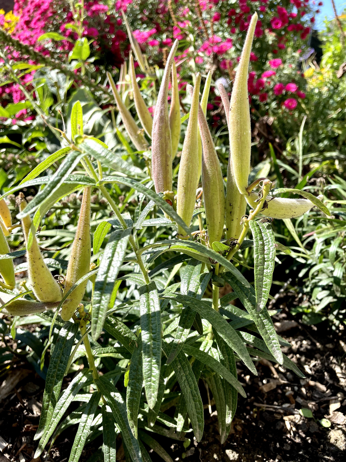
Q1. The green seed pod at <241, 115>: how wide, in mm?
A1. 12mm

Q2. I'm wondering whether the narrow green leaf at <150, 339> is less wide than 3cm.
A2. yes

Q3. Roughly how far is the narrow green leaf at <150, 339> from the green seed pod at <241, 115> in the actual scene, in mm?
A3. 150mm

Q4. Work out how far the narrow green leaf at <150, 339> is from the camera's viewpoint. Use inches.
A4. 11.8in

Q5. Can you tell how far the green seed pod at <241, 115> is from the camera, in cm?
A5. 32.9cm

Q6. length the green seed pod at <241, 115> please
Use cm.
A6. 11.3cm

